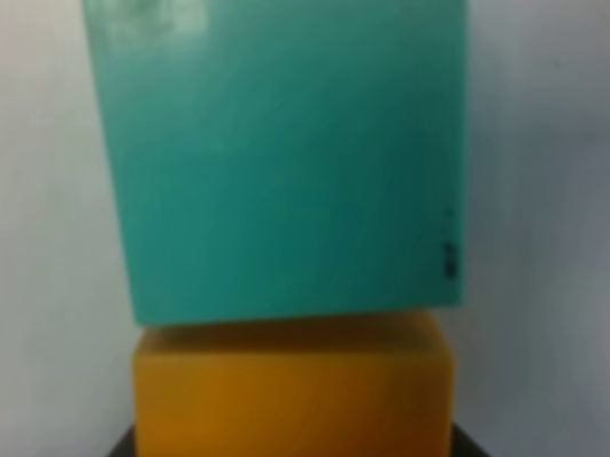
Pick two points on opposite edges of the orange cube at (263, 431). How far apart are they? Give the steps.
Real span: about 4.2 cm
Edges: (137, 431), (450, 431)
Span in the image = 450 - 137 = 313 px
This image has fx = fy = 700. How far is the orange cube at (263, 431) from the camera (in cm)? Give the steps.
Depth = focal length * real span / span in the image = 700 * 4.2 / 313 = 9.4 cm
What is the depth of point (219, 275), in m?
0.085
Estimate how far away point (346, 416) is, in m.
0.093
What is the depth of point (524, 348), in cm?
12.3
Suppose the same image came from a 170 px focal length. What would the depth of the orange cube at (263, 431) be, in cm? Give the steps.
Depth = focal length * real span / span in the image = 170 * 4.2 / 313 = 2.3 cm
